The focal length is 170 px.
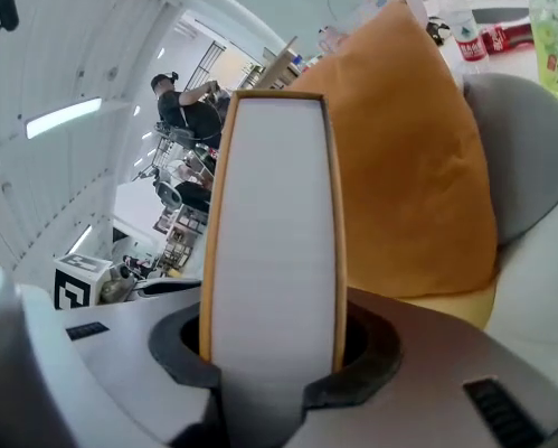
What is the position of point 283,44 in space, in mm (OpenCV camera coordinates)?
(62, -1818, 1155)

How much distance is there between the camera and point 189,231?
4.524 metres

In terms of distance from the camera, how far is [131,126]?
92.30 inches

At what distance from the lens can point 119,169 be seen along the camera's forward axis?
2980 mm

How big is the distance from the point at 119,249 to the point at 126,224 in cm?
131.2

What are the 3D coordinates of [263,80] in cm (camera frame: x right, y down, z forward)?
(-9.3, -87.7, 81.1)

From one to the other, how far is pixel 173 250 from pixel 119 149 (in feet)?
9.875

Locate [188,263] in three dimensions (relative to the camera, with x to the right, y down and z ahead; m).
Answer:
(-2.362, 1.097, 4.133)

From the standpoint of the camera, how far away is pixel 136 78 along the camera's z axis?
1735mm

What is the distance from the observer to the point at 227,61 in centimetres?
318.0

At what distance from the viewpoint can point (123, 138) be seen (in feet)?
8.022

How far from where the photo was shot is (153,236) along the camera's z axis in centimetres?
454.4

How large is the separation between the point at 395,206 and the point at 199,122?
1.476m

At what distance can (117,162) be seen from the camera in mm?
2779

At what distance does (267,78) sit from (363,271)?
113.2 cm

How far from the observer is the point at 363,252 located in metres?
0.313

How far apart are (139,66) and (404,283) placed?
403.7 centimetres

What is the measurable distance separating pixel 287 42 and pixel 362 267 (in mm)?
2047
